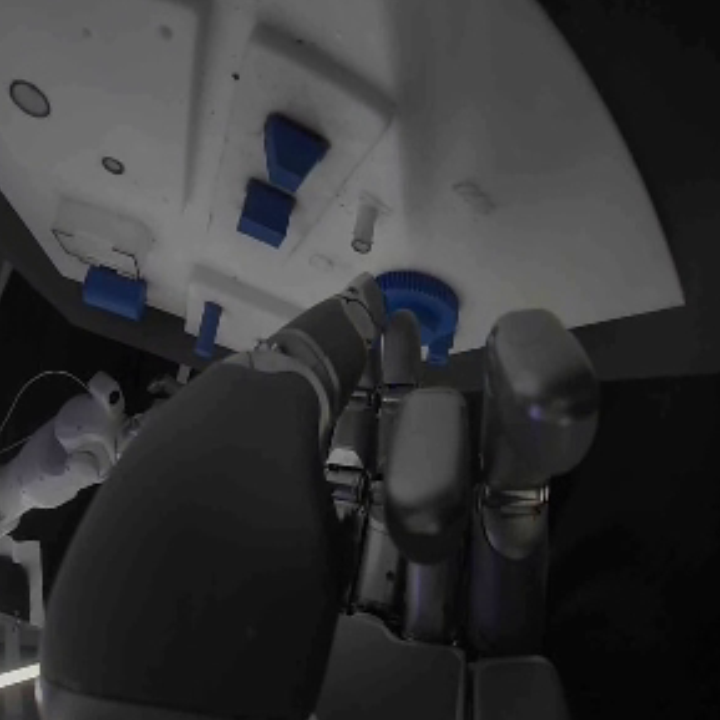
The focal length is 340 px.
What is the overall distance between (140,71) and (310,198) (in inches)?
3.28

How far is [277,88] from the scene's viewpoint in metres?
0.099

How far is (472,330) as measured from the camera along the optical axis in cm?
24.4

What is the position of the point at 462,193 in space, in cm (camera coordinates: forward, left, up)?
(14.1, -4.6, 5.8)

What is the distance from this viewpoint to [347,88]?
0.331ft

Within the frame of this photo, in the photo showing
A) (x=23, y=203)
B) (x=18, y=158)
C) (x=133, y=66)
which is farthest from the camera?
(x=23, y=203)

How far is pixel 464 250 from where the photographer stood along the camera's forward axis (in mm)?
173

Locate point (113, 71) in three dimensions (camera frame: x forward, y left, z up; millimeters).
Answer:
(87, 84, 90)

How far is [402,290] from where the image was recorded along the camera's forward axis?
0.201 meters

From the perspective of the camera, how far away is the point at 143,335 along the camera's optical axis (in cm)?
51.2

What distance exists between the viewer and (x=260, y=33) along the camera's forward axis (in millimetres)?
87

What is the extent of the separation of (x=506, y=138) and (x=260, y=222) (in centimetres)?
10.3

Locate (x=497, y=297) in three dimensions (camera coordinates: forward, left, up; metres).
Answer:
(0.201, -0.084, 0.031)

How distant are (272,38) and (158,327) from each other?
454 mm

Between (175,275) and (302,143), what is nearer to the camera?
(302,143)

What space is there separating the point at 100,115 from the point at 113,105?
10 mm

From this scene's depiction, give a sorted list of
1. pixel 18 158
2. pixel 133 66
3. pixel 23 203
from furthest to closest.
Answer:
1. pixel 23 203
2. pixel 18 158
3. pixel 133 66

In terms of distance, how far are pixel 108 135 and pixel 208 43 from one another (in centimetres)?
6.7

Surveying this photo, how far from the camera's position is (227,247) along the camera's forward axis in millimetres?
212

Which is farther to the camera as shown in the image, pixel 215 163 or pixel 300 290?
pixel 300 290

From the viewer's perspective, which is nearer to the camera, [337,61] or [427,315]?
[337,61]

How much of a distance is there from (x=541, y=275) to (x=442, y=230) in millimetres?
59

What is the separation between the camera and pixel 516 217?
143 mm
